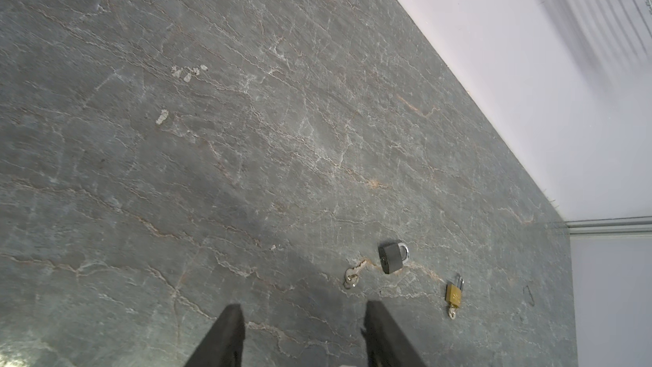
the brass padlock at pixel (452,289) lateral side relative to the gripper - Right
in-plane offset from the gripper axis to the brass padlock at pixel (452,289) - 23.6cm to the right; 24.4cm down
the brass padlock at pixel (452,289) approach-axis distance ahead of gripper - 21.8cm
